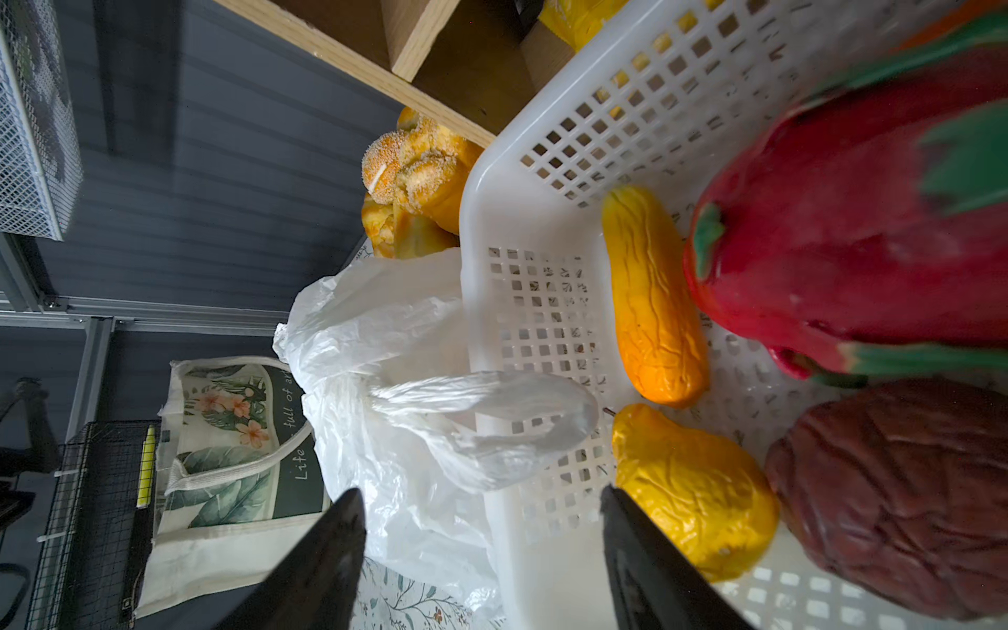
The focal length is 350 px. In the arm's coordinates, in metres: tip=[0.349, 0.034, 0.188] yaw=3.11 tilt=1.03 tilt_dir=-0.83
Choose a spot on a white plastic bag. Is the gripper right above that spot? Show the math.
White plastic bag: pixel (369, 342)
Where the gripper would land: (658, 453)
Gap right in the picture ~ -0.121 m
Gap up in the picture ~ 0.053 m
Picture right, in the arm's axes = (cos(yaw), sin(yaw)) = (cos(3.11), sin(3.11)) = (-1.000, 0.032)
Picture up, in the arm's axes = (-sin(yaw), cos(yaw)) = (-0.032, -1.000)
Move = gap right * picture right + gap up * picture up = -0.121 * (-1.000, 0.032) + 0.053 * (-0.032, -1.000) = (0.119, -0.057) m
Target = tip + move = (0.349, 0.034) + (0.119, -0.057) = (0.468, -0.023) m
Distance to move = sqrt(0.119**2 + (-0.057)**2) = 0.132 m
Lined up (within 0.02 m)? 0.132 >= 0.02, so no
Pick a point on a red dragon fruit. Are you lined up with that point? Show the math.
Red dragon fruit: pixel (845, 261)
Where the gripper would land: (658, 453)
Gap right in the picture ~ 0.074 m
Gap up in the picture ~ 0.062 m
Picture right, in the arm's axes = (cos(yaw), sin(yaw)) = (cos(3.11), sin(3.11)) = (-1.000, 0.032)
Picture up, in the arm's axes = (-sin(yaw), cos(yaw)) = (-0.032, -1.000)
Move = gap right * picture right + gap up * picture up = 0.074 * (-1.000, 0.032) + 0.062 * (-0.032, -1.000) = (-0.076, -0.060) m
Target = tip + move = (0.349, 0.034) + (-0.076, -0.060) = (0.273, -0.026) m
Distance to move = sqrt((-0.076)**2 + (-0.060)**2) = 0.097 m
Lined up (within 0.02 m)? 0.097 >= 0.02, so no
